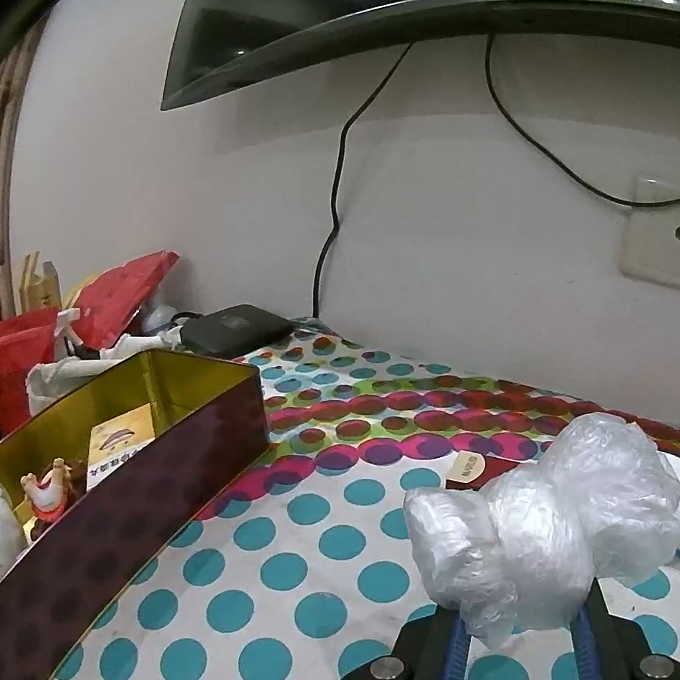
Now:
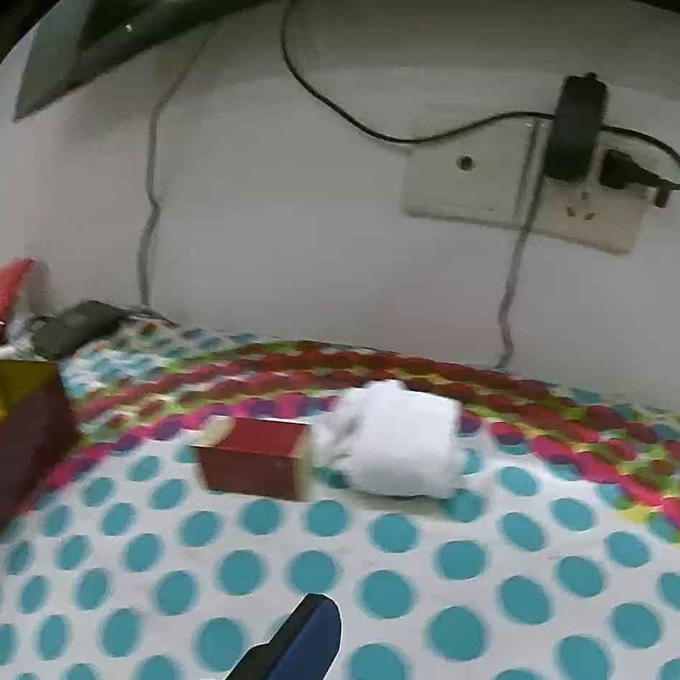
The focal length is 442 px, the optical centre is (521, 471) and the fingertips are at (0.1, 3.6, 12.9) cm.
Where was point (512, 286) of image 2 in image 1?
out of view
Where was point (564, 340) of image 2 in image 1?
out of view
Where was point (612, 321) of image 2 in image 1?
out of view
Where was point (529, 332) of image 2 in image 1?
out of view
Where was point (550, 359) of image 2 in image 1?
out of view
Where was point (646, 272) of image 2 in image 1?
out of view
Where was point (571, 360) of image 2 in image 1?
out of view
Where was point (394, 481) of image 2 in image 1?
[659, 535]
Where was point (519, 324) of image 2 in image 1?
out of view
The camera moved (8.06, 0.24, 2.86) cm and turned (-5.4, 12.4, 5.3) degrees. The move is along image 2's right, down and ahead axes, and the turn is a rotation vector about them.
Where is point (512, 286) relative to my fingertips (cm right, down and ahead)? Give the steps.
In image 1: out of view, so can't triangulate
Estimated depth ≈ 31.3 cm
Right of the camera ≈ -0.6 cm
Down from the camera ≈ -14.0 cm
From the fingertips = (right, down, depth) − fingertips = (-0.6, -14.0, 31.3) − (0.1, 3.6, 12.9) = (-0.7, -17.6, 18.4) cm
Would the fingertips close on that exact spot? no
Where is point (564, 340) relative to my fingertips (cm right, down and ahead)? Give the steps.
In image 1: out of view, so can't triangulate
Estimated depth ≈ 33.7 cm
Right of the camera ≈ 3.5 cm
Down from the camera ≈ -10.3 cm
From the fingertips = (right, down, depth) − fingertips = (3.5, -10.3, 33.7) − (0.1, 3.6, 12.9) = (3.4, -13.9, 20.8) cm
Would the fingertips close on that exact spot? no
